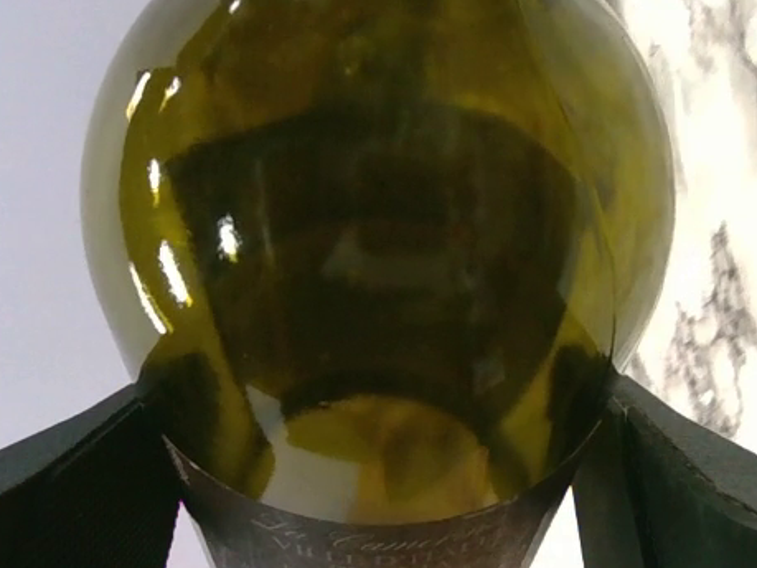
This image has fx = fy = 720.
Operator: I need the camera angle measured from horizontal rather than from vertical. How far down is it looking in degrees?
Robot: 14
